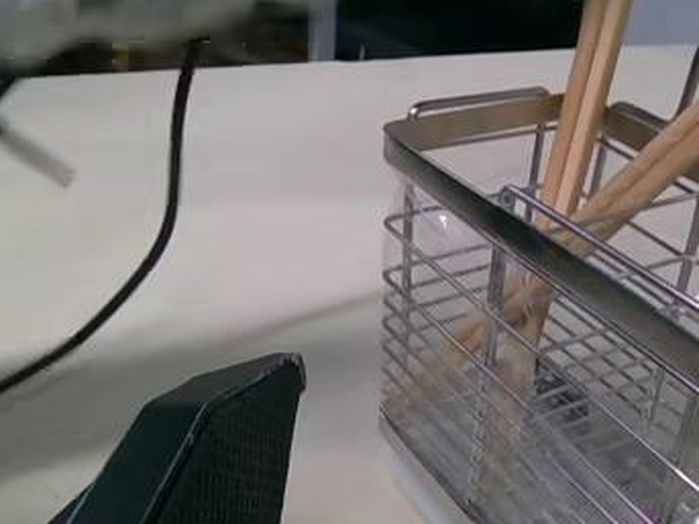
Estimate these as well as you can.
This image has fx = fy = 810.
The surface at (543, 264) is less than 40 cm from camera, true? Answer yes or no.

yes

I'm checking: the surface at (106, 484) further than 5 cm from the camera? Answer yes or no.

yes

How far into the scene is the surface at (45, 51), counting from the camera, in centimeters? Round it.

27

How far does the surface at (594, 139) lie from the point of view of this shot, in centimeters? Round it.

27

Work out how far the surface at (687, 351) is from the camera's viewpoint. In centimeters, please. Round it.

15

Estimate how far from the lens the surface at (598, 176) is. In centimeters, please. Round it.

27

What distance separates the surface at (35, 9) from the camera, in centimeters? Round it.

26

